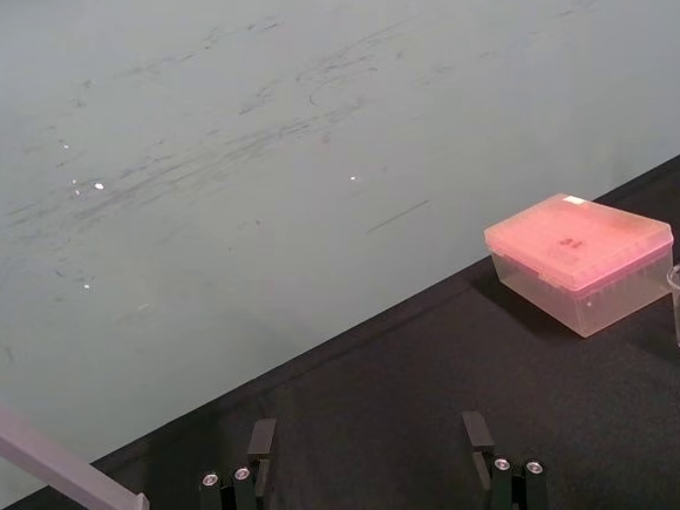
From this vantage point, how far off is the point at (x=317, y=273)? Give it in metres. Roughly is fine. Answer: 0.72 m
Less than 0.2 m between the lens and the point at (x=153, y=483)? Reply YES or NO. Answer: NO
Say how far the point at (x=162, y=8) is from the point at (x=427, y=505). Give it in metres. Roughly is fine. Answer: 0.60 m
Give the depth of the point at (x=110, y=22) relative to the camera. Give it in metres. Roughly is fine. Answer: 0.56 m
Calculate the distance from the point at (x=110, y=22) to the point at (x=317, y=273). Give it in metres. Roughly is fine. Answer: 0.42 m
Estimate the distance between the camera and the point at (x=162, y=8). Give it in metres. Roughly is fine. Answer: 0.56 m
